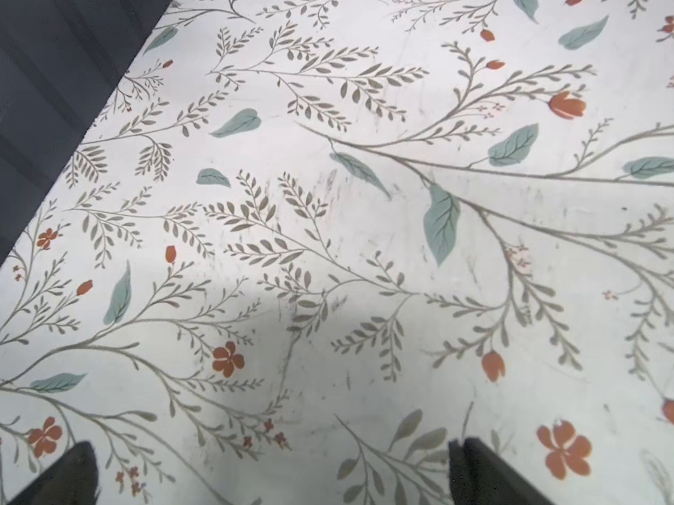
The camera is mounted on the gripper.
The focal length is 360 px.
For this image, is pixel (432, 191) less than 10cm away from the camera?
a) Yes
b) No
b) No

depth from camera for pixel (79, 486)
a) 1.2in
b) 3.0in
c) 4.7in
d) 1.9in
b) 3.0in

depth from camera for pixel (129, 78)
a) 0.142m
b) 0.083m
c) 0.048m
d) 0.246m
d) 0.246m

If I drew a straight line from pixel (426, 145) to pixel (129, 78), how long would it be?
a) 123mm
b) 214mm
b) 214mm

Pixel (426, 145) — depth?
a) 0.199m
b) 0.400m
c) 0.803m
a) 0.199m

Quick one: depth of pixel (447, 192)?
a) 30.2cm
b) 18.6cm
b) 18.6cm

